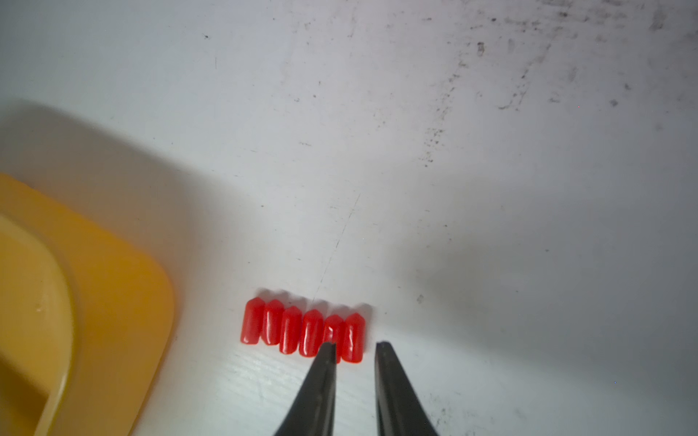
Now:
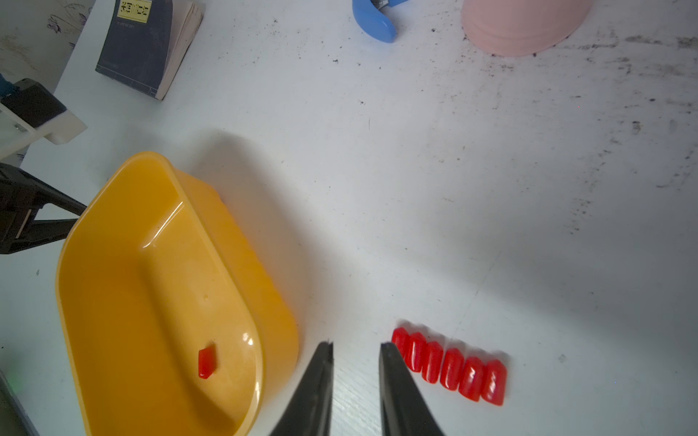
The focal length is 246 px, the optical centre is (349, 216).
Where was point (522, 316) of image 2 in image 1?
[382, 261]
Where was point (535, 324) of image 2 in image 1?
[394, 268]
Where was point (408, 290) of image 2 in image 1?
[266, 253]
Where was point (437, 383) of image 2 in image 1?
[296, 352]
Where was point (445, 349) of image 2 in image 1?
[304, 312]
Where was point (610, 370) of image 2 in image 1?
[462, 302]
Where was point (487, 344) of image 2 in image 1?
[350, 298]
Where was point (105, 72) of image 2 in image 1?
out of view
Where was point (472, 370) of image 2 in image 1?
[331, 330]
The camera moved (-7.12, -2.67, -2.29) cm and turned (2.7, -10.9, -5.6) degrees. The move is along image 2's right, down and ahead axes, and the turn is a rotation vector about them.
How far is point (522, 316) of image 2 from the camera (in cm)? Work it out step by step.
Match in image 1: (382, 261)
Lens distortion: small
Corrected for the turn = (382, 261) rotated by (-2.7, 10.9, 5.6) degrees = (427, 281)
Shift in x = 427 - 522 = -95 px
Pixels from centre = 427 - 349 = 78 px
Depth = (focal length * move right - pixels from centre * move ahead) / shift = (246 * (-7.12) - 78 * (-2.29)) / (-95) = (-1751.52 - (-178.62)) / (-95) = -1572.9 / (-95) = 16.6 cm
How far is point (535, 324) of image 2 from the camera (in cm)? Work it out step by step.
Match in image 1: (394, 268)
Lens distortion: small
Corrected for the turn = (394, 268) rotated by (-2.7, 10.9, 5.6) degrees = (439, 290)
Shift in x = 439 - 535 = -96 px
Pixels from centre = 439 - 349 = 90 px
Depth = (focal length * move right - pixels from centre * move ahead) / shift = (246 * (-7.12) - 90 * (-2.29)) / (-96) = (-1751.52 - (-206.1)) / (-96) = -1545.42 / (-96) = 16.1 cm
